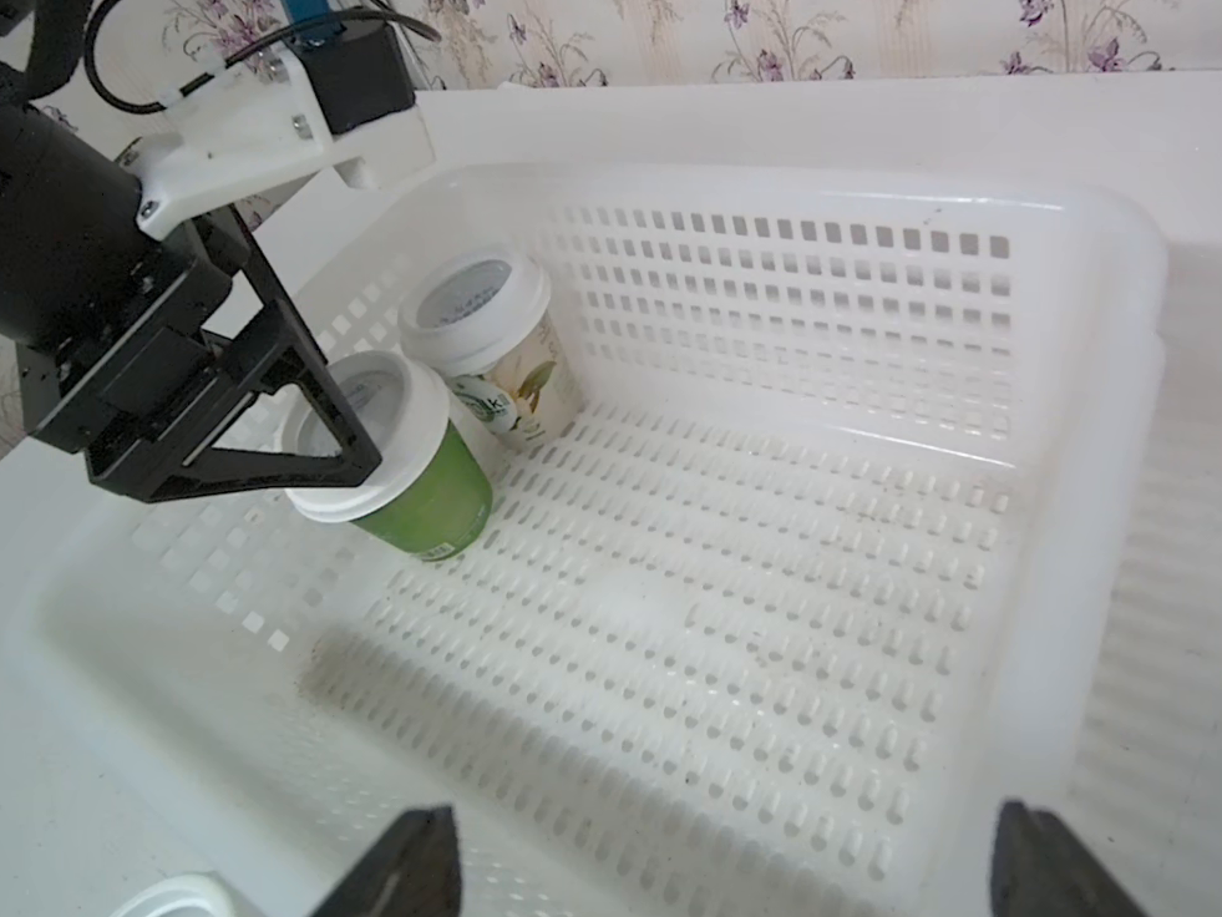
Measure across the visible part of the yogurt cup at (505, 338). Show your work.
True size: about 9.5 cm
Edges: (433, 272), (581, 408)
Size in the image = sqrt((581 - 433)^2 + (408 - 272)^2) = 201 px
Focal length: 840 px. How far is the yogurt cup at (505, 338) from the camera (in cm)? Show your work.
Distance from the camera = focal length * true size / size in the image = 840 * 9.5 / 201 = 39.7 cm
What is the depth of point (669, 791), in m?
0.289
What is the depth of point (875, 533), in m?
0.332
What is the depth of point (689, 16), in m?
0.655
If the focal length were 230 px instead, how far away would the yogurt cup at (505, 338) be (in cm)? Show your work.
Distance from the camera = focal length * true size / size in the image = 230 * 9.5 / 201 = 10.9 cm
